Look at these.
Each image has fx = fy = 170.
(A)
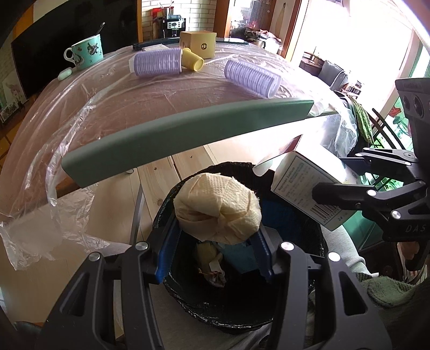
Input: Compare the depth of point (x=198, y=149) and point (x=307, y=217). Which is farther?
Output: point (x=198, y=149)
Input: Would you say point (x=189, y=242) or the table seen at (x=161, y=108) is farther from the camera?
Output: point (x=189, y=242)
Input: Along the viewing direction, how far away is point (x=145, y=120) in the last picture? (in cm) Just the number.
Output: 14.6
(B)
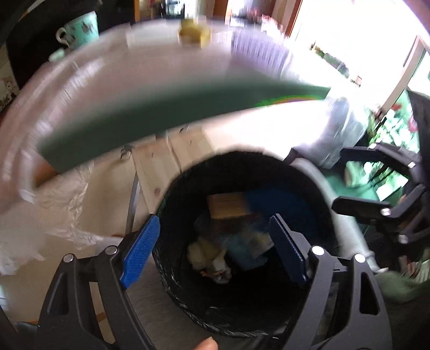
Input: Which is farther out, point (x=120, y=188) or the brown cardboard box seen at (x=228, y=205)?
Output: point (x=120, y=188)
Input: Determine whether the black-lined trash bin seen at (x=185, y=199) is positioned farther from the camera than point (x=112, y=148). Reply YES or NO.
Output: YES
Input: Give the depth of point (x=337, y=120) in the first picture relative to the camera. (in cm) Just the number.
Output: 31.5
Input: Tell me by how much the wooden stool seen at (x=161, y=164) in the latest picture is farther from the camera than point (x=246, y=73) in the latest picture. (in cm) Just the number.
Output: 31.5
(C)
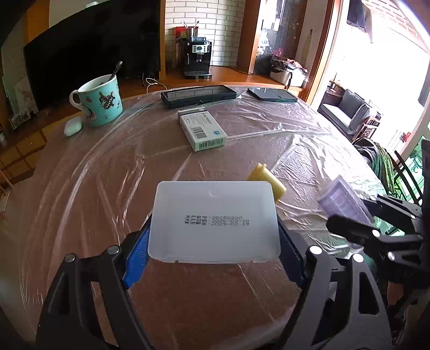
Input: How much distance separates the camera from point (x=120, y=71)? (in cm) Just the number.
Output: 94.9
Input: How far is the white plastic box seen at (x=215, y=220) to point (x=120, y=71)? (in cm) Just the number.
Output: 140.7
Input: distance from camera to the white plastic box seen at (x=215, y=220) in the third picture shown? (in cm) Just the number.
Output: 9.6
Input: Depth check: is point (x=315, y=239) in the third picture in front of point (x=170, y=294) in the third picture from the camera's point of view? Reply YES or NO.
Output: NO
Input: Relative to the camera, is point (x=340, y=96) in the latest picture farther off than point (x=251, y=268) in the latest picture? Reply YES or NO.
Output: YES
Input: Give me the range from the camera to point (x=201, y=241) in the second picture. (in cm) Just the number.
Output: 30.6
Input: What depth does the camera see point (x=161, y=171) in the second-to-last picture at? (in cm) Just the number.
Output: 45.3
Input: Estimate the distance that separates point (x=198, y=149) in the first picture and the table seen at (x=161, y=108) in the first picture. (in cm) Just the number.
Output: 41.6
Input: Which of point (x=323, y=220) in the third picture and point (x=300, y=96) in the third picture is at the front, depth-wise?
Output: point (x=323, y=220) in the third picture
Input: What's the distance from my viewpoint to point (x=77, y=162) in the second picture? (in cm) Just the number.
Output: 8.1
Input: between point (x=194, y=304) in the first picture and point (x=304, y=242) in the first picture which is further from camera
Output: point (x=304, y=242) in the first picture
